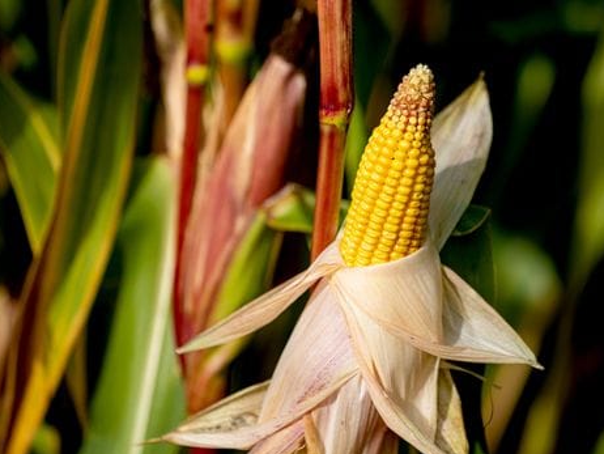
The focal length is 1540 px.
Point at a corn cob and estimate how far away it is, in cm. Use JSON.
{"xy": [395, 178], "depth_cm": 84.1}
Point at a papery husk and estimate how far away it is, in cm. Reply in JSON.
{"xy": [239, 181], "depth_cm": 102.5}
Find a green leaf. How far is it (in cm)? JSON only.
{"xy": [16, 138], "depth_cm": 108.6}
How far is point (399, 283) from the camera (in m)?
0.871
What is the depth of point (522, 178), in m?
1.120
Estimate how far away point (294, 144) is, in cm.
103.3
